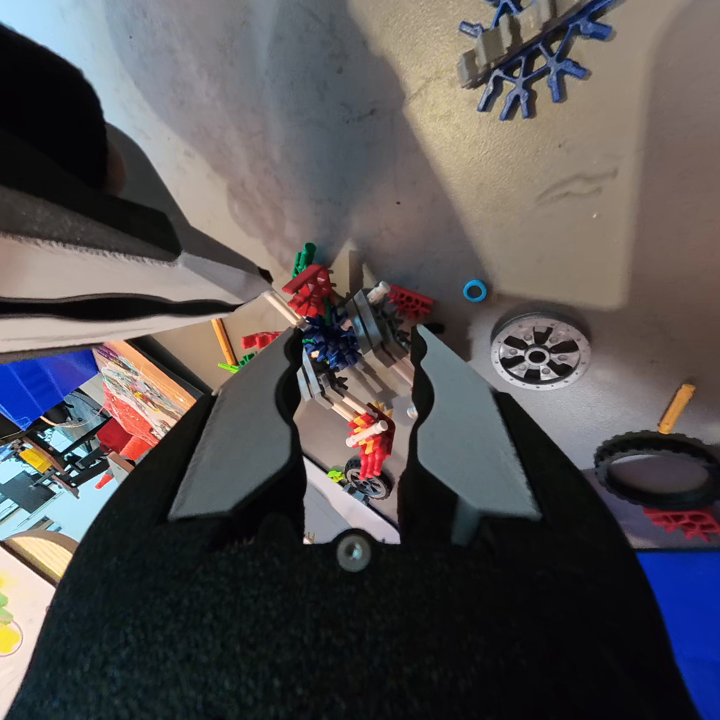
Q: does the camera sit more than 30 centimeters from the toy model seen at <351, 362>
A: no
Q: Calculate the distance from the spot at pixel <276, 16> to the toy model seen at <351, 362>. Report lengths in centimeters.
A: Close to 13.7 centimeters.
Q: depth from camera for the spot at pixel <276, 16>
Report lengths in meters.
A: About 0.109 meters.
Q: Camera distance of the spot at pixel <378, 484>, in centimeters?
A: It's about 26.0 centimeters away.
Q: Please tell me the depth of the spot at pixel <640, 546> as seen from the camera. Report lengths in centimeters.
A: 17.7 centimeters, roughly.
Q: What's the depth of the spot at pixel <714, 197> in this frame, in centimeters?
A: The depth is 8.8 centimeters.
